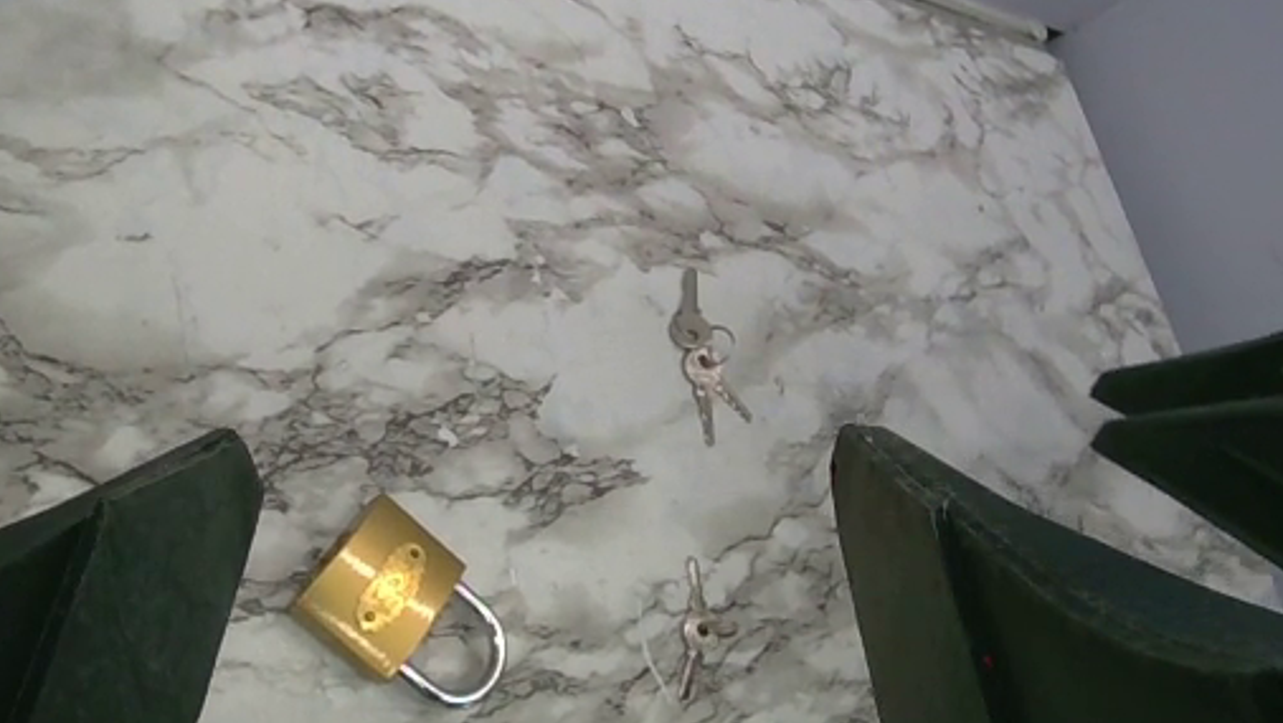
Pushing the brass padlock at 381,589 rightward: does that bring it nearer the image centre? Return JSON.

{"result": "yes"}

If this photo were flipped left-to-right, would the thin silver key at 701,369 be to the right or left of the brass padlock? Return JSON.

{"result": "left"}

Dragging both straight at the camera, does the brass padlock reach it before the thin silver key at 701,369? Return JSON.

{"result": "yes"}

